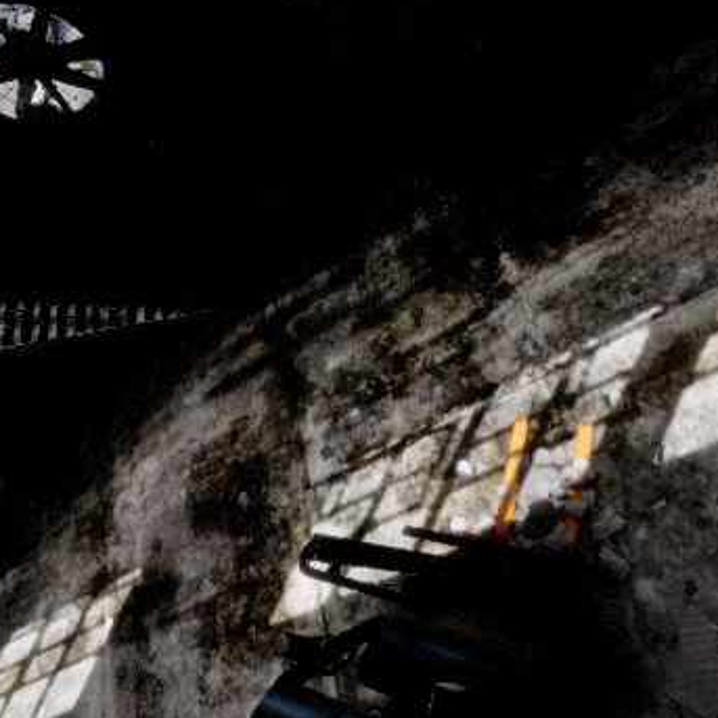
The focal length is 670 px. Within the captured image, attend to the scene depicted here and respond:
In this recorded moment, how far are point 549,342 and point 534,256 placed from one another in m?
0.92

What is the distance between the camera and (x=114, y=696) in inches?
308

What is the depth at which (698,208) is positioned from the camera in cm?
545

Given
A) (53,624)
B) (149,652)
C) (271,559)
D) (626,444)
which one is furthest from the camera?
(53,624)

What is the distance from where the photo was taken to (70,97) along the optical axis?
443 inches

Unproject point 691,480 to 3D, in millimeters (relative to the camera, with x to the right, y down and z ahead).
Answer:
(2498, 909, 4812)

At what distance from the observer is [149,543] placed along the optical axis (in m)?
8.32

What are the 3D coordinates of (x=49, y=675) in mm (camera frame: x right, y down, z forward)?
(-3785, 3909, 8645)

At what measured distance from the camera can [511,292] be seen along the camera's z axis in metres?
6.32

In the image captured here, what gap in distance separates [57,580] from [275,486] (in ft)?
12.6

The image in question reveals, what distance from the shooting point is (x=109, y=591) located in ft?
27.8

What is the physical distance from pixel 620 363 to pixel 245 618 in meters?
4.53

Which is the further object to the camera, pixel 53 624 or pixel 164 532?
pixel 53 624

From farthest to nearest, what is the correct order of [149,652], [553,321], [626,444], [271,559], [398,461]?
[149,652]
[271,559]
[398,461]
[553,321]
[626,444]

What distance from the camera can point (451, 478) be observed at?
19.9ft

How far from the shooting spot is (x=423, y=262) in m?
7.12

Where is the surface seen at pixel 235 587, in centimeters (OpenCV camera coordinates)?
(-128, 242, 724)

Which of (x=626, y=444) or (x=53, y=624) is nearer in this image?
(x=626, y=444)

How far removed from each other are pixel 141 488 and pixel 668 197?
274 inches

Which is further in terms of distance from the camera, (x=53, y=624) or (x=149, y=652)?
(x=53, y=624)

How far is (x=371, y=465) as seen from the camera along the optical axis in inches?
263

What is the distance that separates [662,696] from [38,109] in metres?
11.6

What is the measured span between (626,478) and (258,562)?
12.9 feet
